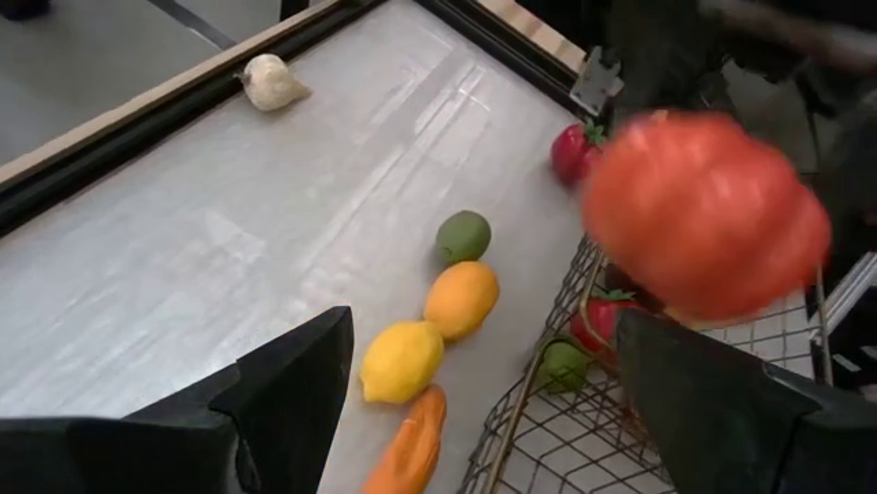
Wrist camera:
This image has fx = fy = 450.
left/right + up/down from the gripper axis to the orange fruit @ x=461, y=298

Right 0.3 centimeters, down 10.1 centimeters.

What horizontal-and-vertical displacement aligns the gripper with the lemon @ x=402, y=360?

Left 4.0 centimeters, down 12.4 centimeters.

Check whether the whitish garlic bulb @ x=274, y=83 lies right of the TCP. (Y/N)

N.

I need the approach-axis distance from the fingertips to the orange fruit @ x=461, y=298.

22.6 centimeters.

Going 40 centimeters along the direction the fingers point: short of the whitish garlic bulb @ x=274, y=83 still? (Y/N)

N.

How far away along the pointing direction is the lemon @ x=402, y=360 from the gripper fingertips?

17.3 centimeters.

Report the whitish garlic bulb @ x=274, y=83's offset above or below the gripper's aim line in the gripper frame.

Up 6.3 centimeters.

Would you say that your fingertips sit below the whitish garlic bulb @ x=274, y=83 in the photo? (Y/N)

Y.

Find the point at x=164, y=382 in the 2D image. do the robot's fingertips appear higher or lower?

Higher.

